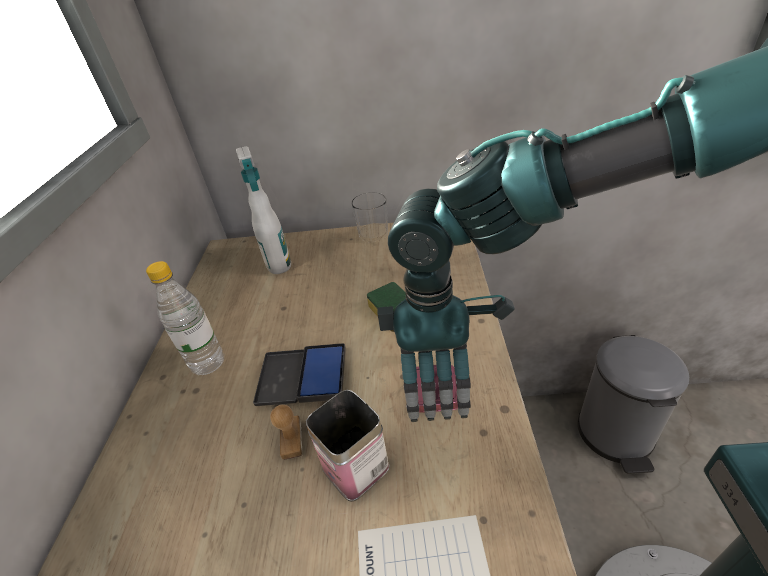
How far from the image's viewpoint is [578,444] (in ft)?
5.10

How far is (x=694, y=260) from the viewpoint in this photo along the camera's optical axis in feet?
4.33

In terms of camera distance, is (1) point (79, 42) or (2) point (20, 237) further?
(1) point (79, 42)

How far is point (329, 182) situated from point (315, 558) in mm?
855

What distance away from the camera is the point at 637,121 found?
1.206 ft

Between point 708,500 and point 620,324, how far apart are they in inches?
23.07

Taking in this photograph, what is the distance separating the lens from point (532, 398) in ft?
5.64

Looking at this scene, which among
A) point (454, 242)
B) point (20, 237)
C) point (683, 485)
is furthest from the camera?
point (683, 485)

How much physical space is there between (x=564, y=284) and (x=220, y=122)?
1067 millimetres

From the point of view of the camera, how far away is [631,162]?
370 millimetres

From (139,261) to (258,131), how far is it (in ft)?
1.40

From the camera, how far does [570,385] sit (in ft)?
5.55

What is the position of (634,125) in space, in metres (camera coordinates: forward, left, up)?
(0.367, -0.207, 0.134)

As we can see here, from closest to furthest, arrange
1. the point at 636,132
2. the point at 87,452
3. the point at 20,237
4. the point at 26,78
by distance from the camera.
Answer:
the point at 636,132
the point at 20,237
the point at 26,78
the point at 87,452

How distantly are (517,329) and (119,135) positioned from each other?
1232 mm

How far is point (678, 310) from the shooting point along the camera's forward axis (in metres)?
1.45

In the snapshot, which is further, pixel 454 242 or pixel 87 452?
pixel 87 452

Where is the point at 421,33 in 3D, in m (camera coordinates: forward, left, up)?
(0.931, -0.079, 0.534)

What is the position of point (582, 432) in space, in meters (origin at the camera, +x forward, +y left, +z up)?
(1.561, -0.698, -0.508)

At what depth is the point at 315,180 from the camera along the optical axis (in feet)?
3.74

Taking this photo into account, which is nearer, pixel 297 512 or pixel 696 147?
pixel 696 147

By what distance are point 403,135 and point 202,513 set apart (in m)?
0.87

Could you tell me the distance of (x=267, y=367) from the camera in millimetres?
772
